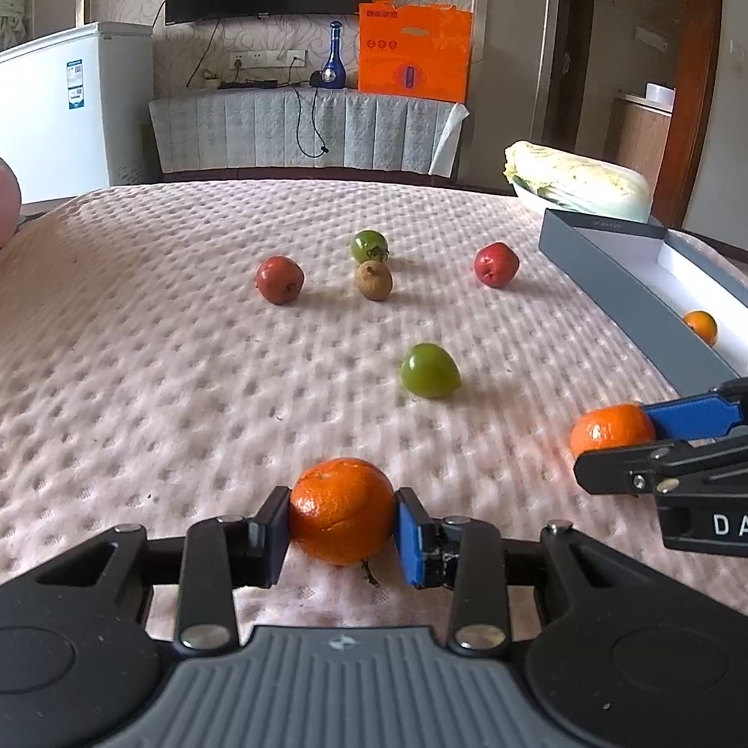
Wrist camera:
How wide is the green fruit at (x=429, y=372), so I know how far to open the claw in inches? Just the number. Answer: 1.2
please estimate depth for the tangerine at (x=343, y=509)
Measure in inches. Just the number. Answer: 5.2
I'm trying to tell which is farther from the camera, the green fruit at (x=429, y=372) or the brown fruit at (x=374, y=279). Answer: brown fruit
